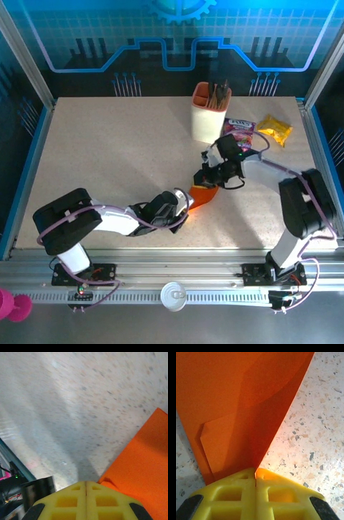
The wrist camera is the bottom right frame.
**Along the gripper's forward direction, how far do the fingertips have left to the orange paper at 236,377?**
4.2 cm.

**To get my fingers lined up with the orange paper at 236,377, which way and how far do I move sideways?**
1.3 cm to the left.

